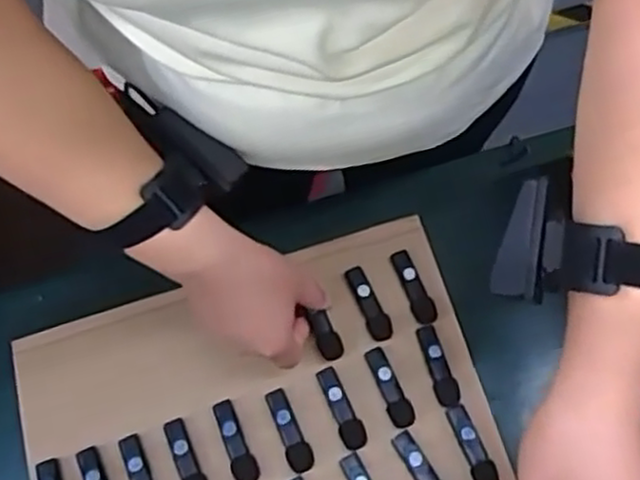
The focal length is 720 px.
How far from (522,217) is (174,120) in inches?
9.51

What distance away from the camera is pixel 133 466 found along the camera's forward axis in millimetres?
560

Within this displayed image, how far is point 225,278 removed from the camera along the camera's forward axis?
49.6cm

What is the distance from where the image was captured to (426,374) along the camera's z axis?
0.566 metres

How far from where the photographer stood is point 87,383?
1.937 feet

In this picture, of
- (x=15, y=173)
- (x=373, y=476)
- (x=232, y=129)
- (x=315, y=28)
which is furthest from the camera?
(x=373, y=476)

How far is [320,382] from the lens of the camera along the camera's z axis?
57.1cm

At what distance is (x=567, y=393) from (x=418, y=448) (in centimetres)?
21.5

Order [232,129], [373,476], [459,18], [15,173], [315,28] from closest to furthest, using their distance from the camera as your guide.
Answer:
1. [315,28]
2. [459,18]
3. [15,173]
4. [232,129]
5. [373,476]

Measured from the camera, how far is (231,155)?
1.641 ft

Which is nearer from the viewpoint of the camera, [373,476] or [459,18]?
[459,18]

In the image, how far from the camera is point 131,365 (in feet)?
1.933

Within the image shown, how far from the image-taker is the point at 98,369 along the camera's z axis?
0.594 metres

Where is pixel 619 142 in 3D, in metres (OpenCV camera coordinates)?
(0.146, -0.048, 0.334)

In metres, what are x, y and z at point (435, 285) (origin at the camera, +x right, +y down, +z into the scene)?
(0.096, 0.038, 0.588)

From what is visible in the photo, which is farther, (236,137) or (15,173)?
(236,137)

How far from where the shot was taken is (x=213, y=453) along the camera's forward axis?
1.842 ft

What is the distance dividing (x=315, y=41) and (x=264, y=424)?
331mm

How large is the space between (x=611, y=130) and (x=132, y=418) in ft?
1.375

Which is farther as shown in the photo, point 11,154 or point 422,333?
point 422,333

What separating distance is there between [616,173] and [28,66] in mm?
308

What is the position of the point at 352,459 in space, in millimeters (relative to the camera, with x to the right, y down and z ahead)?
(26, 166, 549)

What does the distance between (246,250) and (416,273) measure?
0.159 metres
